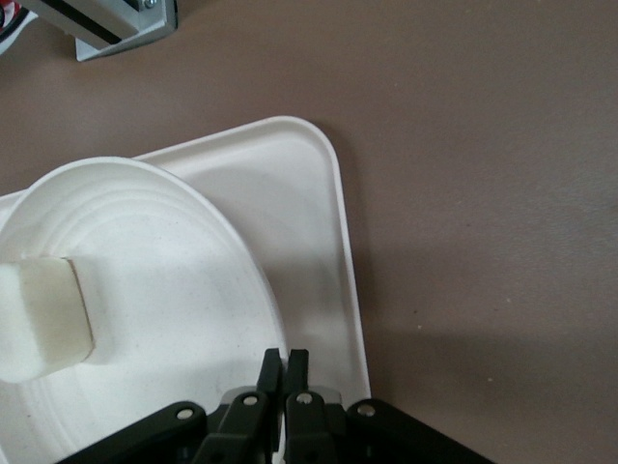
Prompt: Tell me the distance between the camera and point (70,289). (in millimetres)
Response: Approx. 208 mm.

Prompt: Give me the depth of the tray at pixel (314,193). (in millimetres)
Response: Approx. 201 mm.

Prompt: I'd like the distance from the camera to point (604,275). (in millimetres)
Response: Approx. 158 mm.

Prompt: Where in the image can you see a plate?
Response: (174,280)

Prompt: Work out how far the bun is from the camera's viewpoint. (in millimetres)
Response: Approx. 191 mm.

